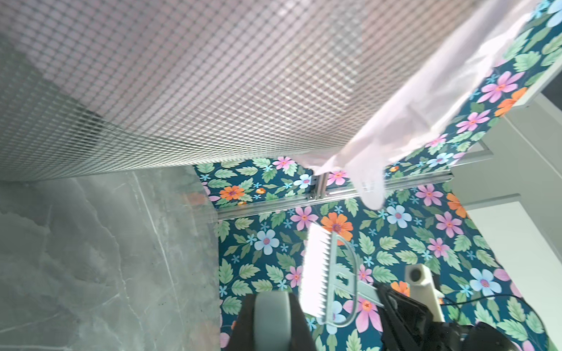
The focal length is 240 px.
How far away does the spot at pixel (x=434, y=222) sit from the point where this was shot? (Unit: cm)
91.6 centimetres
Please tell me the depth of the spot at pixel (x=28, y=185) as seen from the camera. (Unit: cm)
18.3 centimetres
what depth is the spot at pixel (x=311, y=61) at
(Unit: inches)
3.9 inches
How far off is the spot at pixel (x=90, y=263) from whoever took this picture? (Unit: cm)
23.7 centimetres
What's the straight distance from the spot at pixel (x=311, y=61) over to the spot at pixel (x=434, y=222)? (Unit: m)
1.006 metres
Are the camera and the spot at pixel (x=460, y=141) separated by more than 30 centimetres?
yes
